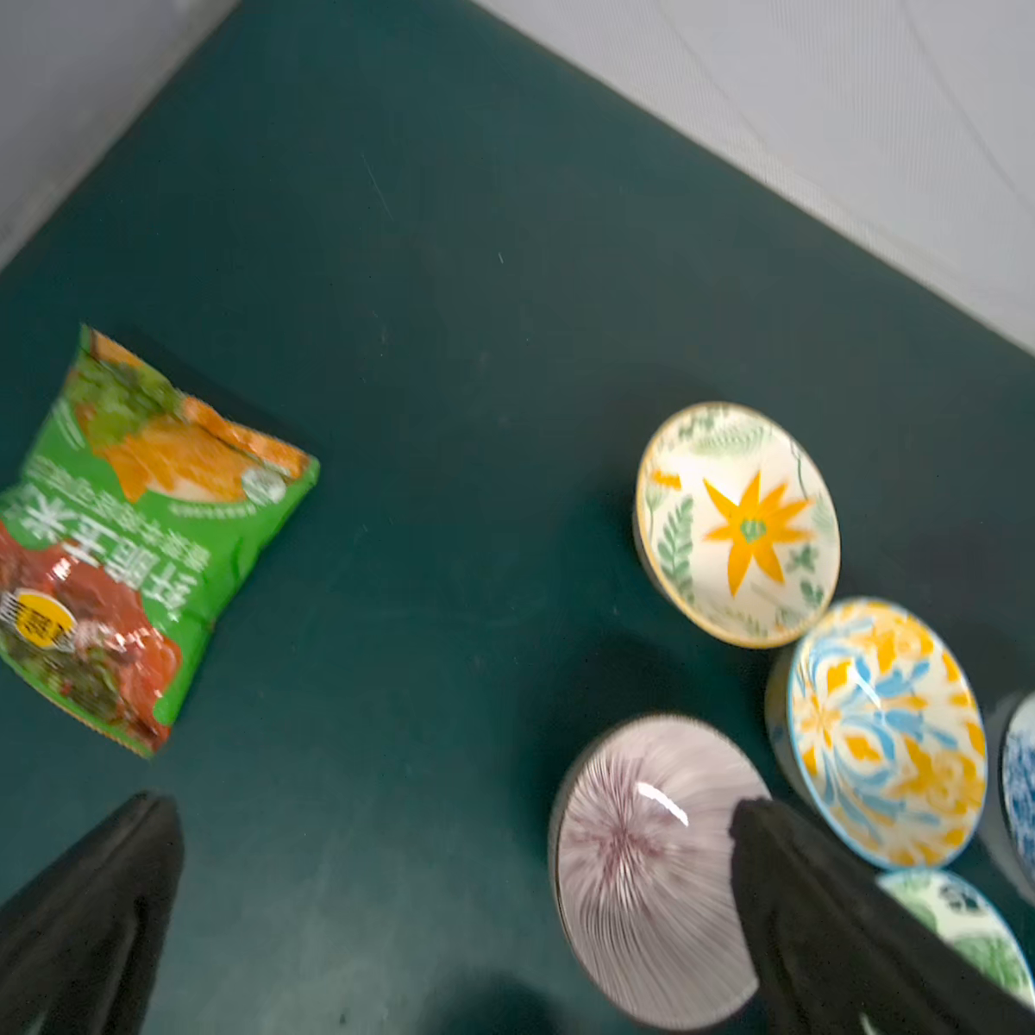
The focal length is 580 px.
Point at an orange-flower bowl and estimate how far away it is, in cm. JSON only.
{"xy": [869, 705], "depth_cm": 32.7}
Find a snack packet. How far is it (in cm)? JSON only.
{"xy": [98, 566], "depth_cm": 24.5}
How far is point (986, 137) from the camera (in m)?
0.398
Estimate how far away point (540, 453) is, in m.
0.353
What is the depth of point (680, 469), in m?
0.351
